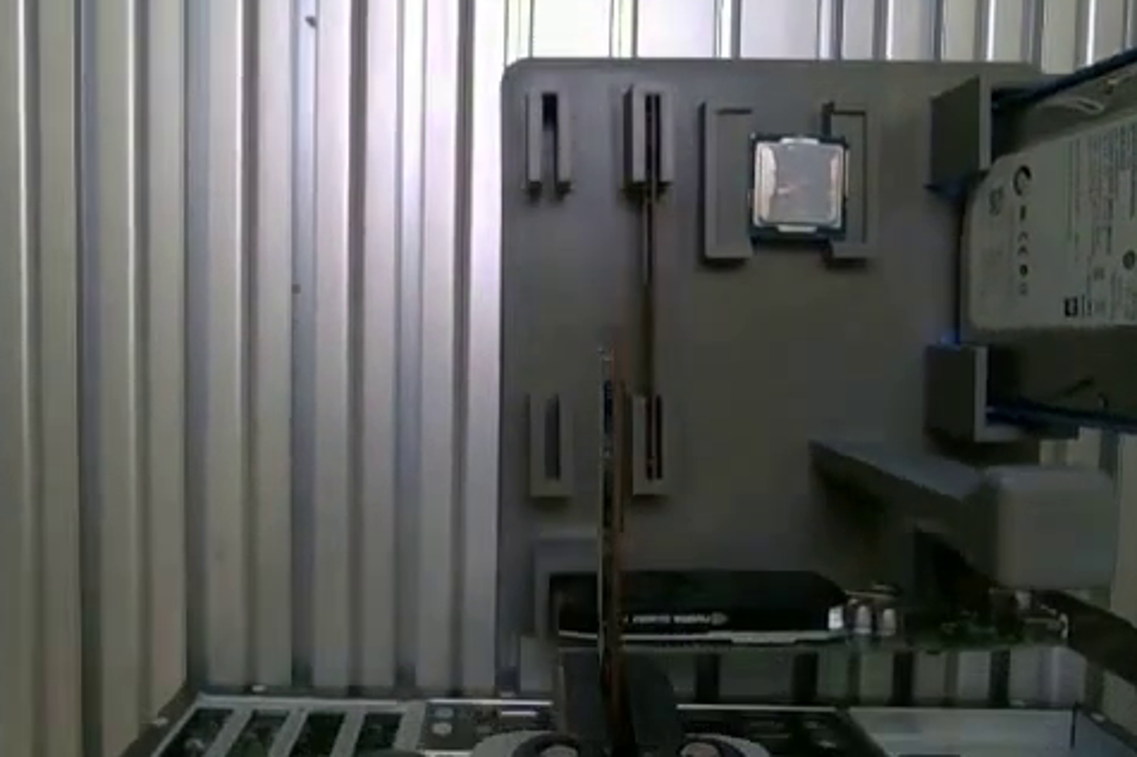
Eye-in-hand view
**Question:** Depth to the square silver processor chip at pixel (796, 170), please. Use a full sentence.
**Answer:** The distance from the camera to the square silver processor chip at pixel (796, 170) is 33.6 cm.

**Question:** Looking at the picture, what's the actual width of the square silver processor chip at pixel (796, 170)? Use a full sentence.
**Answer:** A gripper closing on the square silver processor chip at pixel (796, 170) needs an opening of about 3.4 cm.

